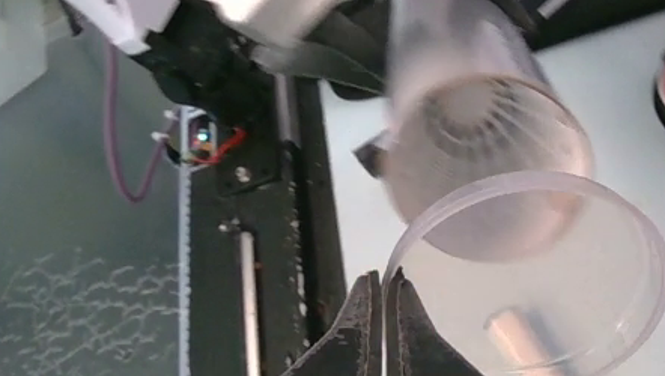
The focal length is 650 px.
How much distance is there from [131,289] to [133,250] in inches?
1.69

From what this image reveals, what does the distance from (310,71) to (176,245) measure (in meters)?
0.391

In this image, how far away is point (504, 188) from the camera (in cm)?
14.0

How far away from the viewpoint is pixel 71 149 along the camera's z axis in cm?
79.8

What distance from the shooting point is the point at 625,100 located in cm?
49.8

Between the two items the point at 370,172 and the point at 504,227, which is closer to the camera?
the point at 504,227

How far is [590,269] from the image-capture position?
0.159 metres

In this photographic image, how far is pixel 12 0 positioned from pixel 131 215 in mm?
456

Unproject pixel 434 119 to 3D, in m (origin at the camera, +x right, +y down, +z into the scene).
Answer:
(0.033, -0.022, 0.206)

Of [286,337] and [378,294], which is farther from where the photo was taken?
[286,337]

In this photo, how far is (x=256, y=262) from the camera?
23.56 inches

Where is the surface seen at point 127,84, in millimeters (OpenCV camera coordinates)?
(-242, -122, 803)

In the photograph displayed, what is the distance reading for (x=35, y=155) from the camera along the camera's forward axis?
826mm

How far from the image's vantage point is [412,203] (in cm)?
20.9

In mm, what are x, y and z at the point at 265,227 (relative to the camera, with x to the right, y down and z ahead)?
(-60, 38, 610)

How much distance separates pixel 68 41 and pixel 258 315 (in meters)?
0.536

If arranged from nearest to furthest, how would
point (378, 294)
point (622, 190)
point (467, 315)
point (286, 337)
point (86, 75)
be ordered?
point (378, 294) < point (467, 315) < point (622, 190) < point (286, 337) < point (86, 75)

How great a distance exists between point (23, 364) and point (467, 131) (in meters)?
0.619

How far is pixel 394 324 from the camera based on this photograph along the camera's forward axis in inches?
4.31

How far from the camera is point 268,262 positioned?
1.943ft

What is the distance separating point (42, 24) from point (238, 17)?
825 mm

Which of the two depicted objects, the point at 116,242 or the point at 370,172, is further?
the point at 116,242

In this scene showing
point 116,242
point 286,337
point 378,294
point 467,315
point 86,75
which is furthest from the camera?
point 86,75
